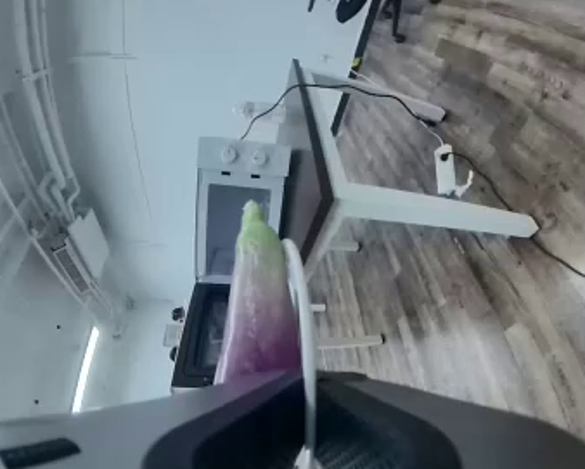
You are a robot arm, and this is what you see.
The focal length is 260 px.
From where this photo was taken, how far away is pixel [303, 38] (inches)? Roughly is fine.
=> Around 75 in.
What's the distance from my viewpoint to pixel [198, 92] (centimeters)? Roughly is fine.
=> Around 221 cm.
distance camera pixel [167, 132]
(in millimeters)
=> Around 2498 mm.
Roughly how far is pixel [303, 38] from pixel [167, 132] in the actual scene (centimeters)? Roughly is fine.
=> Around 162 cm.
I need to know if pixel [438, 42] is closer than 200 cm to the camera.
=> Yes.
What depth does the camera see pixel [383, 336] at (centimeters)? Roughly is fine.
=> Around 149 cm.
